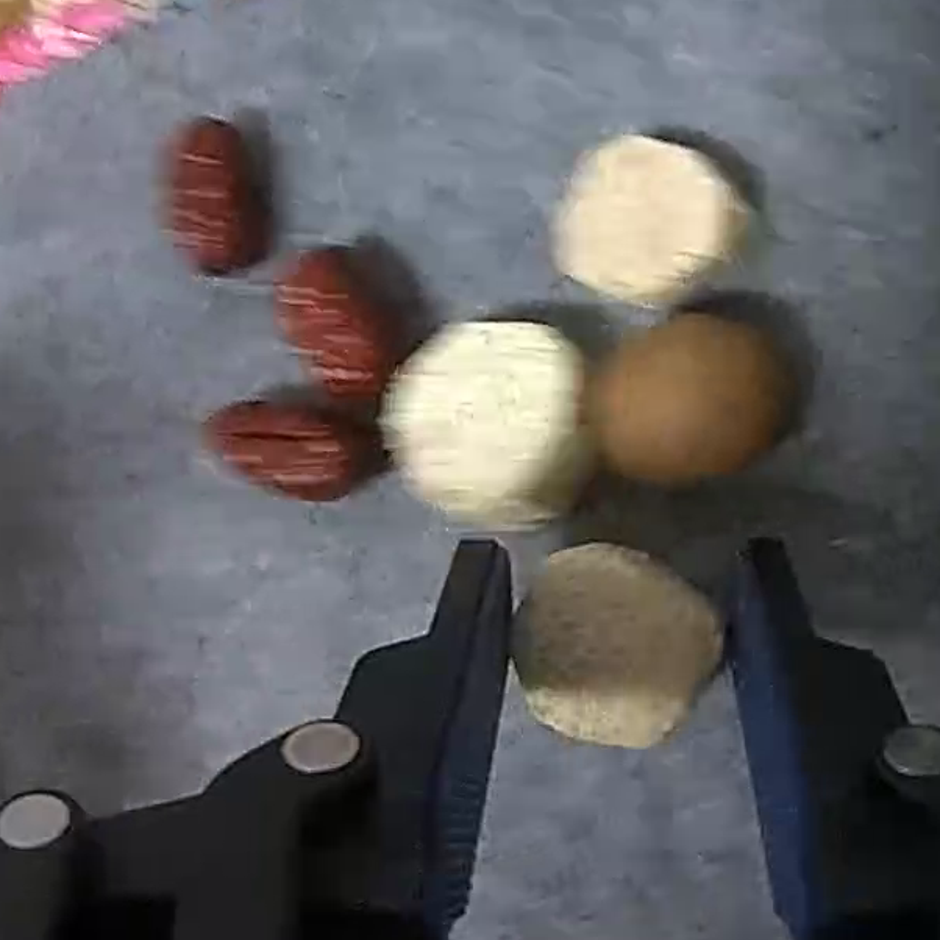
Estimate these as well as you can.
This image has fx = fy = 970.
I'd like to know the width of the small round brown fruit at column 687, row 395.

1.1 in.

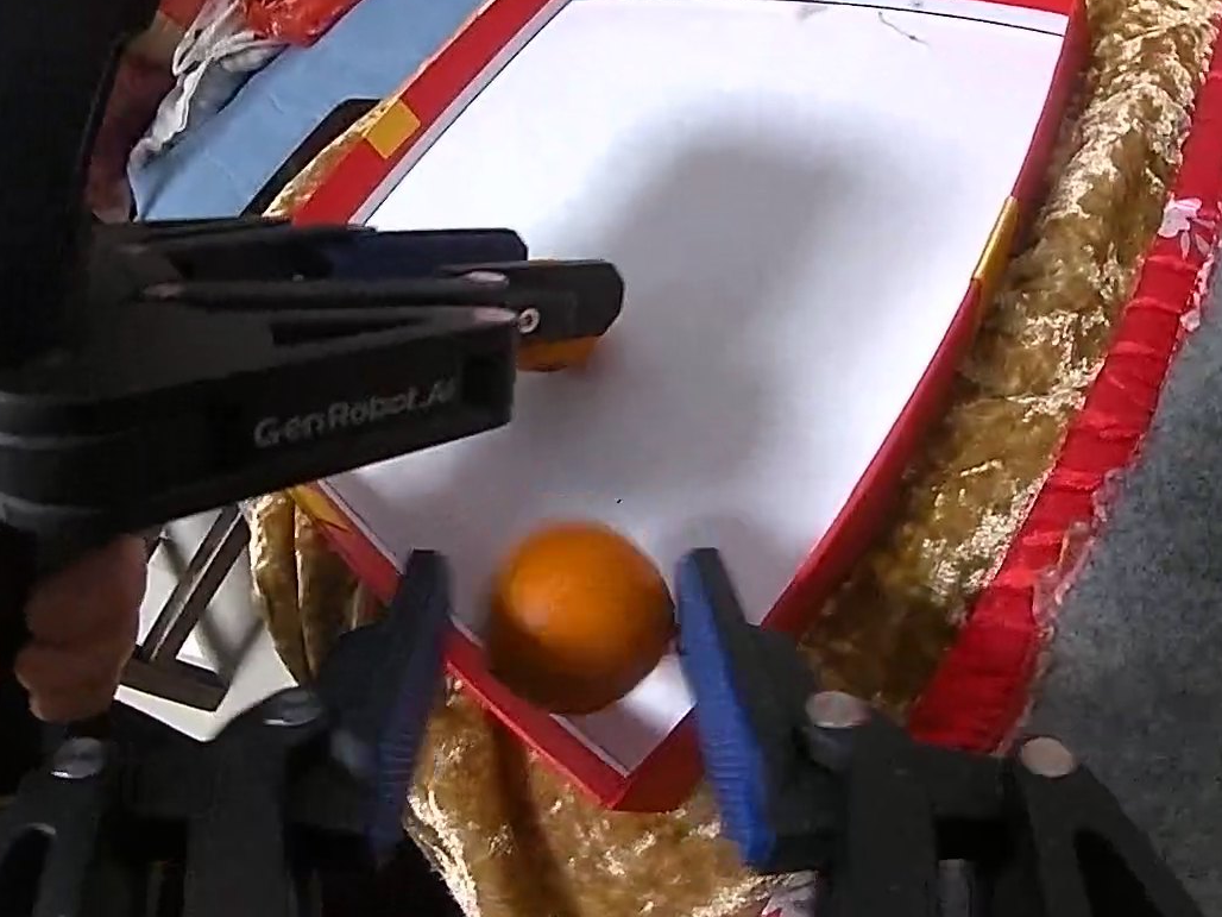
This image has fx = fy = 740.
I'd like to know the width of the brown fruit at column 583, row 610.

1.2 in.

